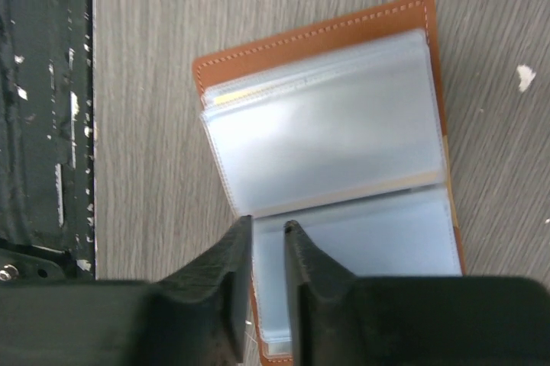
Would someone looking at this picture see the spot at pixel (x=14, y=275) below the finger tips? Yes.
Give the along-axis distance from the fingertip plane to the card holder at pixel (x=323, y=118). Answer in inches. 1.2 inches more.
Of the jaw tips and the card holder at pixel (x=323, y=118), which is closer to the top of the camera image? The card holder at pixel (x=323, y=118) is closer to the top edge than the jaw tips.
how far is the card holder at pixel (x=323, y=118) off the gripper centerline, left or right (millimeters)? 24 millimeters right to line up with the card holder at pixel (x=323, y=118).
